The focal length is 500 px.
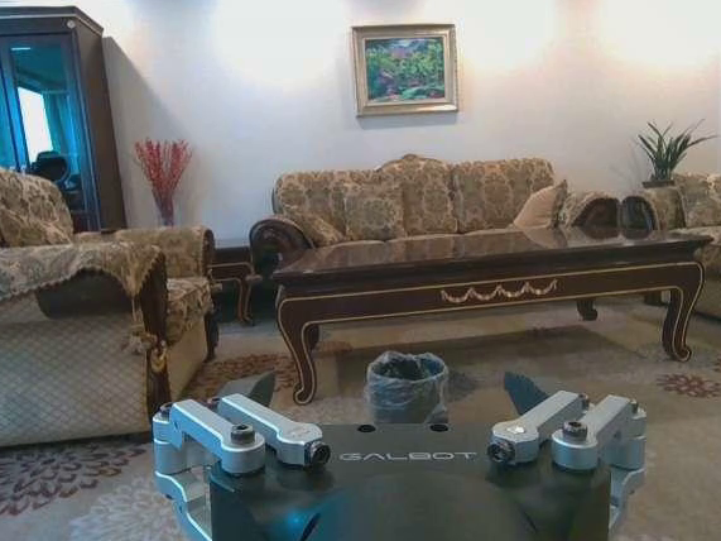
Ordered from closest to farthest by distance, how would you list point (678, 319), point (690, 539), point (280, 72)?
point (690, 539) < point (678, 319) < point (280, 72)

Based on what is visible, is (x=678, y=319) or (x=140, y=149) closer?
(x=678, y=319)

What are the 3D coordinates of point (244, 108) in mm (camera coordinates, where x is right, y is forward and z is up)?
(-877, 3746, 1225)

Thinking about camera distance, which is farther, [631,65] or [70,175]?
[631,65]

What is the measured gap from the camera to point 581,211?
10.104 feet

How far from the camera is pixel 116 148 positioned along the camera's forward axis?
3.71 meters

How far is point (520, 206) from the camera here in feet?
11.94

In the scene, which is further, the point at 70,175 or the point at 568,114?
the point at 568,114

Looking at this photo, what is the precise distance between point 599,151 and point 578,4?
3.776 ft

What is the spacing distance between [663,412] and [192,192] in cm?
331.8

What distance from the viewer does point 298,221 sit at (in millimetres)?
3109

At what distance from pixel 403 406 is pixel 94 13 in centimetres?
375.3

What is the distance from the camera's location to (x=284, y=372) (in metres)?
2.25

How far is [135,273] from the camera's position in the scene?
149.8 centimetres

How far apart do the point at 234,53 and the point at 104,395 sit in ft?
9.52

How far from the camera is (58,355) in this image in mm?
1585

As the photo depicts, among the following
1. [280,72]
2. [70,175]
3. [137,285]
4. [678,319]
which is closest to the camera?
[137,285]

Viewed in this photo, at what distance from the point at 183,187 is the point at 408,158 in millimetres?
1720

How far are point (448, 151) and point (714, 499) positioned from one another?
3137mm

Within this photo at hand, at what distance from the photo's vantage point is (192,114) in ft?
12.20

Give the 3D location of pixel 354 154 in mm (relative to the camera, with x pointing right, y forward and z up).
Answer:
(-49, 3862, 898)

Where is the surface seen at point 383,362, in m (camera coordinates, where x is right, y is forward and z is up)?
(0.069, 1.514, -0.278)

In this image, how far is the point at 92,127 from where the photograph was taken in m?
3.35
